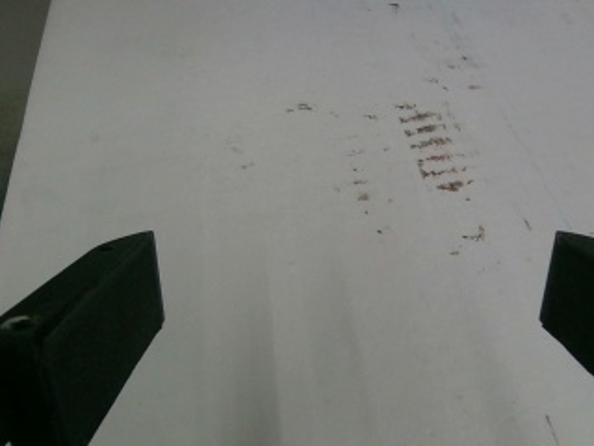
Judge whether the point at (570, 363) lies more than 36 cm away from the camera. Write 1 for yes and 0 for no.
0

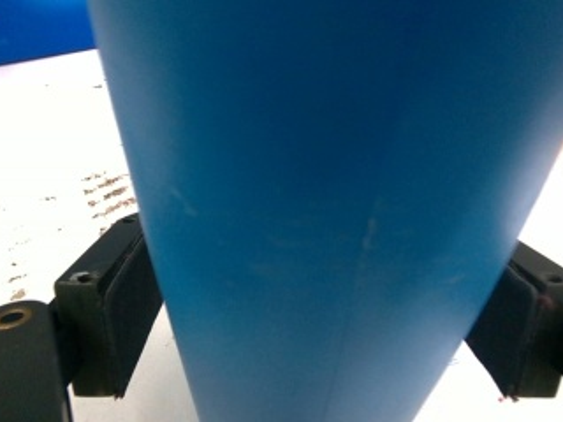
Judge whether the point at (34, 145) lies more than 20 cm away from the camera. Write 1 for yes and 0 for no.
1

